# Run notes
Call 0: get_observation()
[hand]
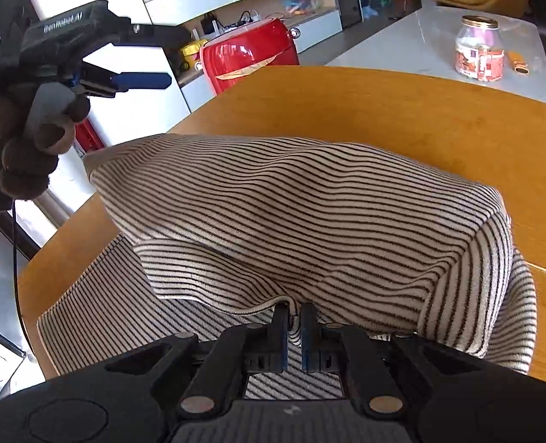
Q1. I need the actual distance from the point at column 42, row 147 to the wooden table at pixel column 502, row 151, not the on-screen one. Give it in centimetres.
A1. 38.9 cm.

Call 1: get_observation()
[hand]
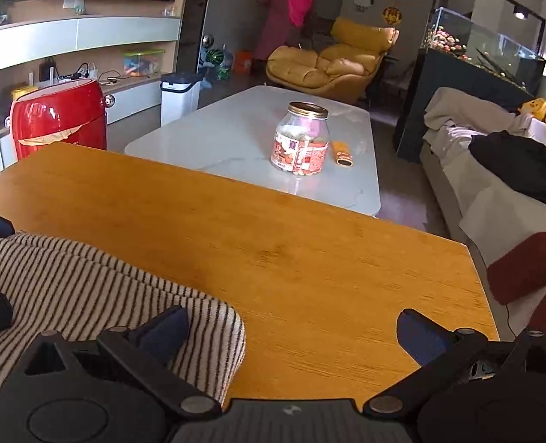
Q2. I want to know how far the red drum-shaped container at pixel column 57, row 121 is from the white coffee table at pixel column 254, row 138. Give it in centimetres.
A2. 50.8 cm.

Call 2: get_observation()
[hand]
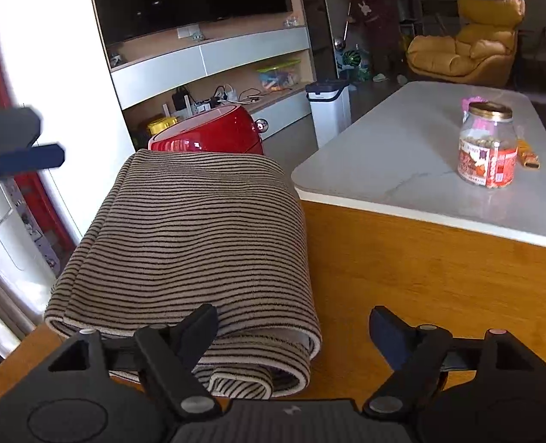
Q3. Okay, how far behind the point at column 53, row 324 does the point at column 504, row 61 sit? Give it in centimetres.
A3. 128.4 cm.

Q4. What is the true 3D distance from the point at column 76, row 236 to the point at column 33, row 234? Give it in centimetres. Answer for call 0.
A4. 90.6 cm.

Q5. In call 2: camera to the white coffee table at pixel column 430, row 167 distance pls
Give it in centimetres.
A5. 59.0 cm.

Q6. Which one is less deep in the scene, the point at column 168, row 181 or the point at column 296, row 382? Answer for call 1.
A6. The point at column 296, row 382.

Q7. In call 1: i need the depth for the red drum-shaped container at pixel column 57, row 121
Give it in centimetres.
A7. 54.6 cm.

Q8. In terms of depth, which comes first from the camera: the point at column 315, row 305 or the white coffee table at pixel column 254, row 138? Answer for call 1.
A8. The point at column 315, row 305.

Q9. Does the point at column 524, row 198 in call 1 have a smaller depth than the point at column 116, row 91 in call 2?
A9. Yes.

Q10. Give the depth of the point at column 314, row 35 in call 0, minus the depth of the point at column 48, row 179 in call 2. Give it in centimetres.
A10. 96.8 cm.

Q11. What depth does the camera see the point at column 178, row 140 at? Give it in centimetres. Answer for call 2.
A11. 62.7 cm.

